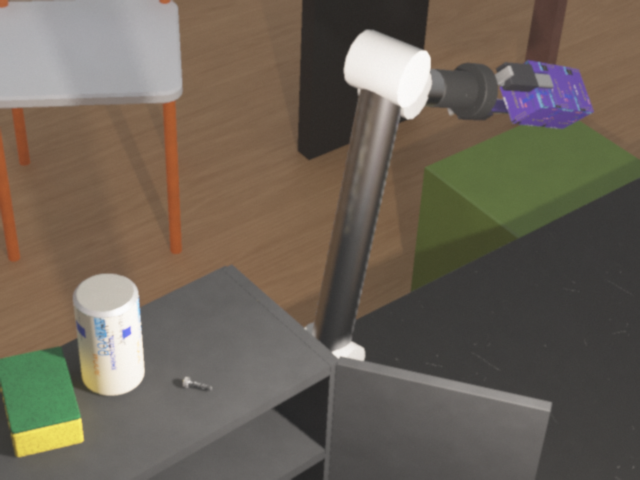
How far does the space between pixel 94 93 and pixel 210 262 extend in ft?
1.702

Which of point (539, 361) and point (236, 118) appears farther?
point (236, 118)

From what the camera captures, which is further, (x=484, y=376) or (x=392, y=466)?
(x=484, y=376)

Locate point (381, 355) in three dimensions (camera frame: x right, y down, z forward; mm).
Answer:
(90, 168, 1809)

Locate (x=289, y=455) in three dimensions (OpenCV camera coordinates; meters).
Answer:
(-0.036, 0.252, 1.456)

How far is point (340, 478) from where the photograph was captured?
1.498 metres

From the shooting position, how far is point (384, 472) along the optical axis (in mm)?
1469

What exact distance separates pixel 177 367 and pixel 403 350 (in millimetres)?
534

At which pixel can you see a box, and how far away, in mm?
[552,101], 1824 mm

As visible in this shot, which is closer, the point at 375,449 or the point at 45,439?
the point at 45,439

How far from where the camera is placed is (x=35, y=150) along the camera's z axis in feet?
10.714

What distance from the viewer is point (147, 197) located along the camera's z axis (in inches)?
123.23

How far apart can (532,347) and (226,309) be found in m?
0.584

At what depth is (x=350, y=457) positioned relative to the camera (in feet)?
4.819

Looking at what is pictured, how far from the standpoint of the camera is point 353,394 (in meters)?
1.401

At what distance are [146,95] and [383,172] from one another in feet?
4.221

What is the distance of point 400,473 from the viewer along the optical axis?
4.798ft

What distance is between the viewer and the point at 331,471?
149.4 cm
